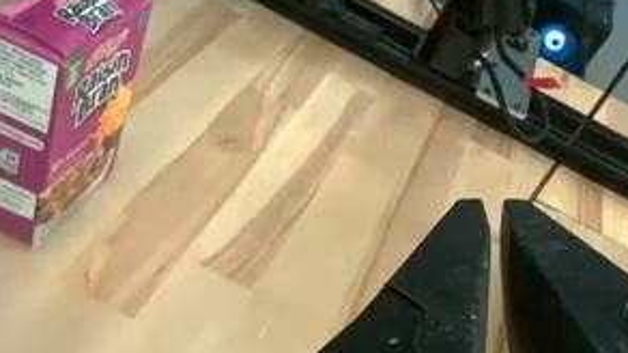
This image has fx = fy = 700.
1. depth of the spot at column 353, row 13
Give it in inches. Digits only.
25.0
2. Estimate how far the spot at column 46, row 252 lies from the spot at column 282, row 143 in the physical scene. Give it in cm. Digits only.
17.8
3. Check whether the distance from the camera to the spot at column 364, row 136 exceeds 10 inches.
Yes.
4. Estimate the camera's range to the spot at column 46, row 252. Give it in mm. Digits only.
389
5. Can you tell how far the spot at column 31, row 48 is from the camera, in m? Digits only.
0.313
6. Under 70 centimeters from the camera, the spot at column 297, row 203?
Yes.
